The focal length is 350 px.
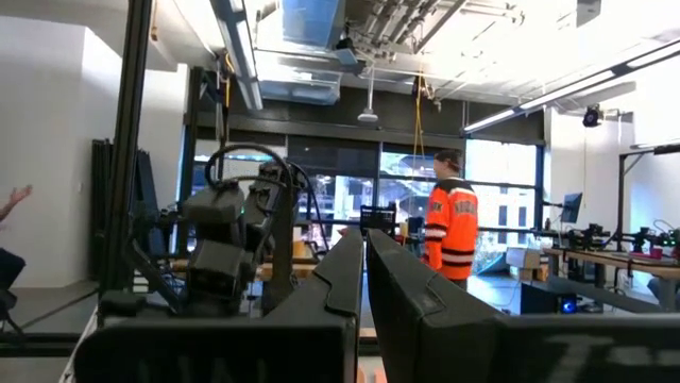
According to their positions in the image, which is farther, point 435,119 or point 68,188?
point 435,119

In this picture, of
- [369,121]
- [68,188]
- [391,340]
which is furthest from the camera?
[369,121]

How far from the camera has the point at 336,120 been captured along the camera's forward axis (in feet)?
16.679

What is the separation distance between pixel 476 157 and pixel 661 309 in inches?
118.91

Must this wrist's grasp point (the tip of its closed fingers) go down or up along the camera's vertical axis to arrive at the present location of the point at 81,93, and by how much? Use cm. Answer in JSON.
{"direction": "up", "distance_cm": 94.2}

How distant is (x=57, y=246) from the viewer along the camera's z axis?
122.89 inches

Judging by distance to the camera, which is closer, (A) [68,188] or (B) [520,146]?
(A) [68,188]

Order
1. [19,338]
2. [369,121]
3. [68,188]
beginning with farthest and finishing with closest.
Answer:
[369,121] > [68,188] > [19,338]

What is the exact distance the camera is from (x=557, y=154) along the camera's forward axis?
4861 mm

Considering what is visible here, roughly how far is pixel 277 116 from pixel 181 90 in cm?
146.8

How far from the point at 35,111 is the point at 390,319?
4.257 meters

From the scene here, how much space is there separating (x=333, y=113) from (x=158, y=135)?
7.797ft

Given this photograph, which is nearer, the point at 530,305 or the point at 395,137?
the point at 530,305

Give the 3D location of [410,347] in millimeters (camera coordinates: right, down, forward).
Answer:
(13, 30, 65)

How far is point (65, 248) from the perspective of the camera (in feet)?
10.272

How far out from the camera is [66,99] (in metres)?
3.227

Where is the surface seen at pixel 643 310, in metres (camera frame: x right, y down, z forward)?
(2.370, 0.938, 2.657)

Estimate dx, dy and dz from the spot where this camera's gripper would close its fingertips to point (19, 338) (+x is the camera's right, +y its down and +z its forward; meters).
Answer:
(-0.707, 0.306, 0.634)

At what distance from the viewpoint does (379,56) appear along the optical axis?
3.787 metres

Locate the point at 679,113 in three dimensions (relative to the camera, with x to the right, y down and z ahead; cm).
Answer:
(360.6, -81.0, 362.0)

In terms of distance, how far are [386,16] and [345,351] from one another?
3.729m

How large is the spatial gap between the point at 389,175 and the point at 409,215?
0.660 meters

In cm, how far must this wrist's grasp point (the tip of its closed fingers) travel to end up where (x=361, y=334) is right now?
86.1

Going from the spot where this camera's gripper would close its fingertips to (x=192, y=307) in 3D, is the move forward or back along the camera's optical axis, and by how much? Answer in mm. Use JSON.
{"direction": "forward", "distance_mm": 238}

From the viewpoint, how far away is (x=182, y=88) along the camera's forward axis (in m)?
3.819

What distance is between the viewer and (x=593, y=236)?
3472 millimetres

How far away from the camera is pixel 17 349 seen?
730 mm
